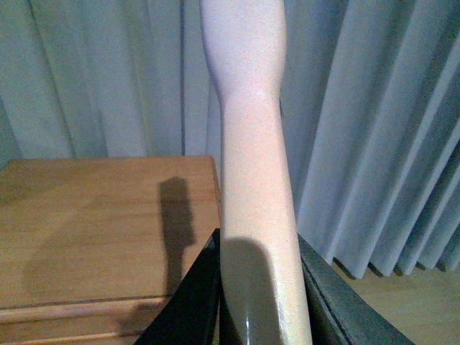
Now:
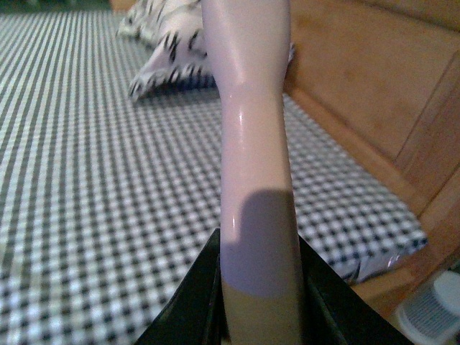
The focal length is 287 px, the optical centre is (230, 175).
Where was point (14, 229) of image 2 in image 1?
out of view
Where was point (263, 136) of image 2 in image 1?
moved
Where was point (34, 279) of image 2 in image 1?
out of view
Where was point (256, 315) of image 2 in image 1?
moved
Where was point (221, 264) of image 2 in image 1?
on the gripper
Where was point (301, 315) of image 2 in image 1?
on the gripper
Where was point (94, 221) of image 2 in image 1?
out of view
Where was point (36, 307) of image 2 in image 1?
out of view
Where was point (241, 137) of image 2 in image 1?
moved
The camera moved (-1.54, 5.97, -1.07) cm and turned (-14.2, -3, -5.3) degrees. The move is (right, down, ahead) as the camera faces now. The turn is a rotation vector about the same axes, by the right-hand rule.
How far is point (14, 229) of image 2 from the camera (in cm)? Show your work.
In image 1: out of view, so can't triangulate
Depth by eye ≈ 37.3 cm
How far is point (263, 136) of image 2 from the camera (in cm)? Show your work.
In image 1: it moved, so can't triangulate
Depth by eye ≈ 9.2 cm
